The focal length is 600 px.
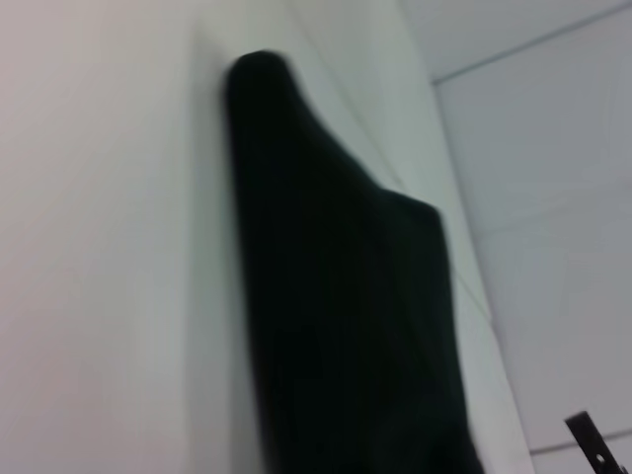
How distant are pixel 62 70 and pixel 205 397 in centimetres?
11.0

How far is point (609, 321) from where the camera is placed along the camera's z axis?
0.893 meters

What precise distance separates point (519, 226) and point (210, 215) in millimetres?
877

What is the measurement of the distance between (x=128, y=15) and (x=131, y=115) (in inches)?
1.73

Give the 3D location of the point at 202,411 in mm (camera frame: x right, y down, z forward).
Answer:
(-34, 54, 192)

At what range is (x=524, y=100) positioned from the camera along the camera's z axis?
3.660 feet

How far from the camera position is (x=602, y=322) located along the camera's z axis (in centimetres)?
89.8

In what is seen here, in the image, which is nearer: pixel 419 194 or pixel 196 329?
pixel 196 329

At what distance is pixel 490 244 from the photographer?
3.385 feet

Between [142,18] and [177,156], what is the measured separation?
2.20 inches

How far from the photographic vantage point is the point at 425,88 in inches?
43.08

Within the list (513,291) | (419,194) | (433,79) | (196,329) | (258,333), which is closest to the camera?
(196,329)

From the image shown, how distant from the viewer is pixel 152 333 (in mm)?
181

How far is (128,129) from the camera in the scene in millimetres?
202

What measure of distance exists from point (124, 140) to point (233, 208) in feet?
0.221

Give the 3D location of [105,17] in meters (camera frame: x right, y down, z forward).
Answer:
(-0.070, -0.077, 0.208)

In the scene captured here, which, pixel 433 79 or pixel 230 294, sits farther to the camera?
pixel 433 79

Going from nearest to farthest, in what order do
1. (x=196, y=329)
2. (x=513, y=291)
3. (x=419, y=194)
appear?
1. (x=196, y=329)
2. (x=419, y=194)
3. (x=513, y=291)

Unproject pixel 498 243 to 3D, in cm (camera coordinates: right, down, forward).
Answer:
(32.0, 0.4, 102.5)

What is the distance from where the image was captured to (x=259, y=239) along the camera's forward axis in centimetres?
26.1

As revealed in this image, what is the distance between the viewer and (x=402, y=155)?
0.681 meters

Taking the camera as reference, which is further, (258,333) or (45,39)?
(258,333)

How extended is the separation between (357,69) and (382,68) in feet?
0.501
